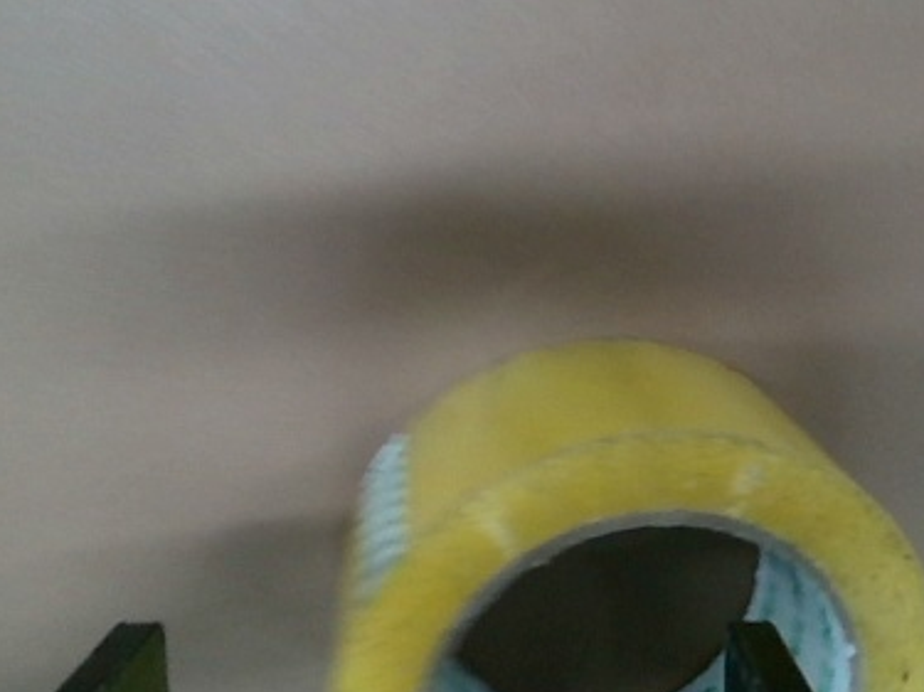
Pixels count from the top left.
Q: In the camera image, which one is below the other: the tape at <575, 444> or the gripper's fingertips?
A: The gripper's fingertips.
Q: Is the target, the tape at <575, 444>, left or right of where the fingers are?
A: Right.
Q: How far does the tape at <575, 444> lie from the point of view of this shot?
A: 0.146 metres.
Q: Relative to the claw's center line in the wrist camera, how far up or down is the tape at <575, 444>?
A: Up by 0.039 metres.
